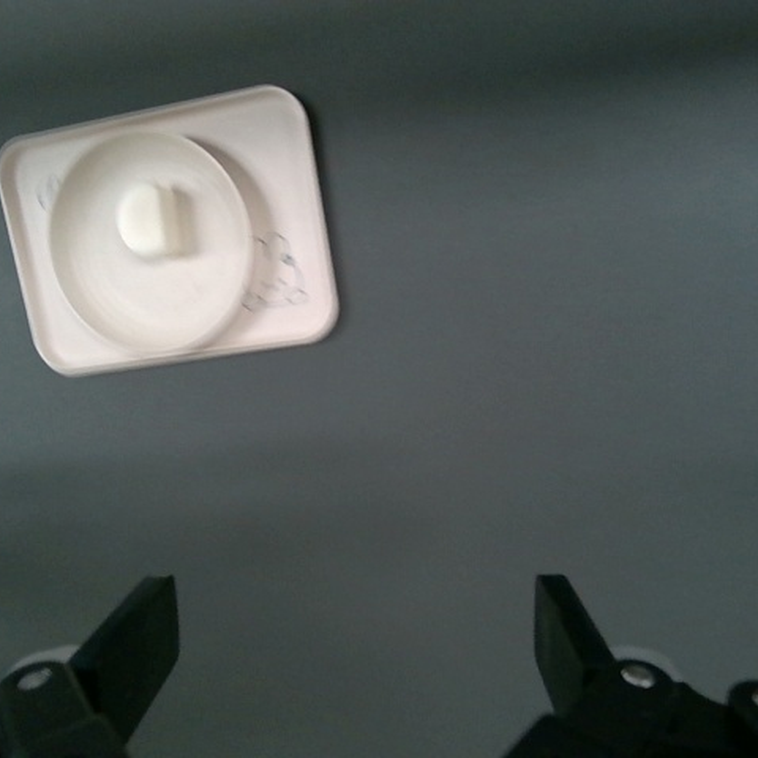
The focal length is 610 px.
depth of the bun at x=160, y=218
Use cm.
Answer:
~51.3 centimetres
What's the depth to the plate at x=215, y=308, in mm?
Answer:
~558 millimetres
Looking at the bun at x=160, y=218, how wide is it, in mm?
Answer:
~54 millimetres
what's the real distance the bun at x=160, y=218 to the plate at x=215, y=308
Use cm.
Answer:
~9.1 centimetres
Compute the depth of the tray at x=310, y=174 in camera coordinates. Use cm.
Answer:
~51.8 centimetres
